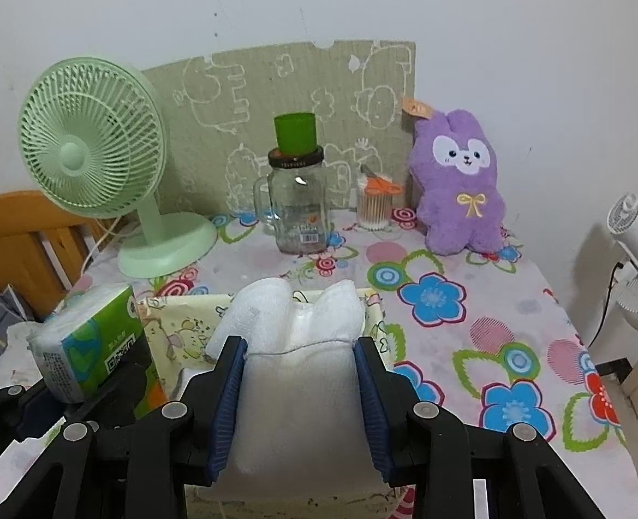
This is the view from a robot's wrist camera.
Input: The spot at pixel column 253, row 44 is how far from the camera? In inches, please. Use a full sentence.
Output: The depth of the spot at pixel column 253, row 44 is 16.8in.
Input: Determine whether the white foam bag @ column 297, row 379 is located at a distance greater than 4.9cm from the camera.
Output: Yes
